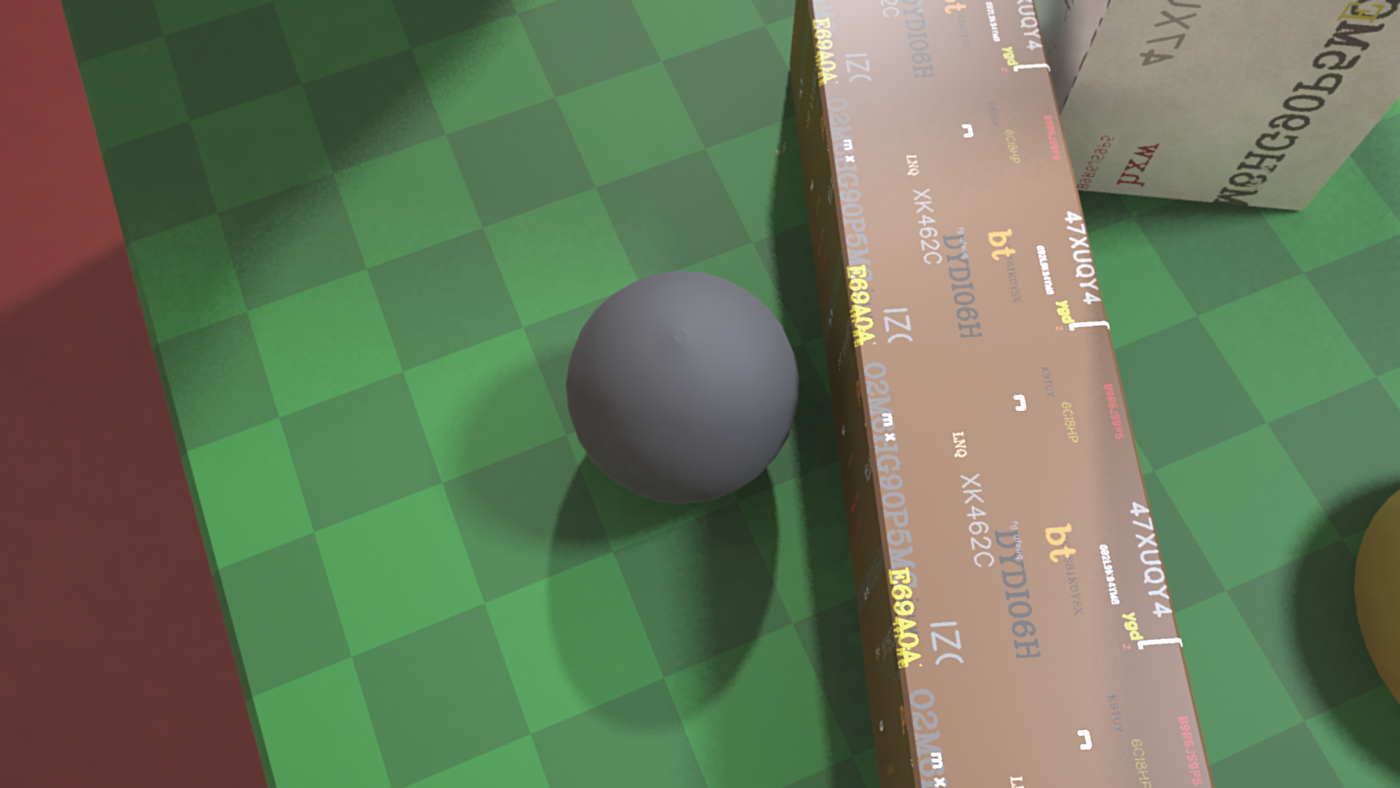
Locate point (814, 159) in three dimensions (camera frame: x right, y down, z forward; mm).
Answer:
(23, -47, 244)

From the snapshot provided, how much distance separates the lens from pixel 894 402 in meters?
0.20

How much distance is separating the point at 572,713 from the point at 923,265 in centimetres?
10.3

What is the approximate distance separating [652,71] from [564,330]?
2.69 inches

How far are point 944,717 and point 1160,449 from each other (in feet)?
0.29

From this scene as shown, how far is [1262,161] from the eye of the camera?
247mm

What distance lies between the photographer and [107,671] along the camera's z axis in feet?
3.05

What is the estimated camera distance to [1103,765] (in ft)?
0.59

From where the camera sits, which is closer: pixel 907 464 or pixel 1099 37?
pixel 907 464

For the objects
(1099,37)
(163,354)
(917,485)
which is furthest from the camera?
(163,354)

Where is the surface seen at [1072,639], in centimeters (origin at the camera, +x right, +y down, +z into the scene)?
(5.8, 3.8, 18.7)

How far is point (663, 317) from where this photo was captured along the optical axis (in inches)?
8.08

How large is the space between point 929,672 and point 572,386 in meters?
0.08

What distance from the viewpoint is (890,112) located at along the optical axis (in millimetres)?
226

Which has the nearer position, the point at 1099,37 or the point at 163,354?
the point at 1099,37

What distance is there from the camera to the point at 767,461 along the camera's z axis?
0.711ft

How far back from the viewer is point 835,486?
238 mm

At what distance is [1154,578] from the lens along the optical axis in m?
0.19

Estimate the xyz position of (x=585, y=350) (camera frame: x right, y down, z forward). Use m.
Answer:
(-0.020, -0.008, 0.212)

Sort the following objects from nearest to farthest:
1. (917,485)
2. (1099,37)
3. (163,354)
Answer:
(917,485)
(1099,37)
(163,354)

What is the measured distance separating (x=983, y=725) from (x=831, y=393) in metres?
0.08

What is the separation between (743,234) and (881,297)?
57mm
